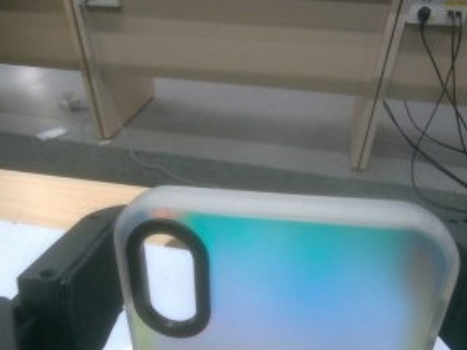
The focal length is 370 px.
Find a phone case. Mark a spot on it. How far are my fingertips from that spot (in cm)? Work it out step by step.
Where the fingertips would meet: at (261, 222), depth ~ 11.2 cm
Phone case: at (325, 272), depth ~ 7.1 cm
Forward = object depth - fingertip depth = 7.1 - 11.2 = -4.1 cm
Right of the fingertips ~ 0.9 cm
Down from the fingertips ~ 0.7 cm
Straight-line distance = sqrt(forward**2 + right**2 + down**2) = sqrt((-4.1)**2 + 0.9**2 + 0.7**2) = 4.3 cm
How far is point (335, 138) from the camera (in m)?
1.815
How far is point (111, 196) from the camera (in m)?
0.379
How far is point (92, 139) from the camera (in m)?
1.752
